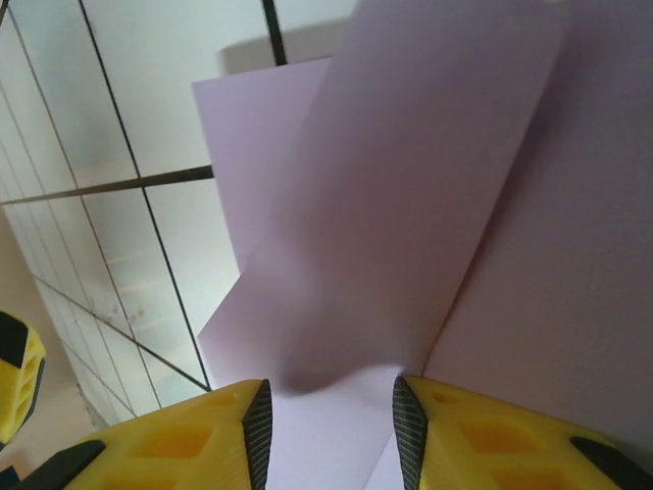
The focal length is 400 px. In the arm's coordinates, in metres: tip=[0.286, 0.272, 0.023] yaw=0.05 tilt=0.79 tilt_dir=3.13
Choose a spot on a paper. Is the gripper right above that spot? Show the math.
Paper: pixel (408, 184)
Where the gripper would land: (359, 379)
Gap right in the picture ≈ 0.009 m
Gap up in the picture ≈ 0.050 m
Picture right, in the arm's axes = (cos(yaw), sin(yaw)) = (cos(0.05), sin(0.05)) = (0.999, 0.050)
Picture up, in the arm's axes = (-sin(yaw), cos(yaw)) = (-0.050, 0.999)
Move = gap right × picture right + gap up × picture up = 0.009 × (0.999, 0.050) + 0.050 × (-0.050, 0.999) = (0.006, 0.050) m
Target = tip + move = (0.286, 0.272) + (0.006, 0.050) = (0.292, 0.322) m
Distance to move = √(0.006² + 0.050²) = 0.050 m
Lined up (within 0.02 m)? 0.050 ≥ 0.02, so no
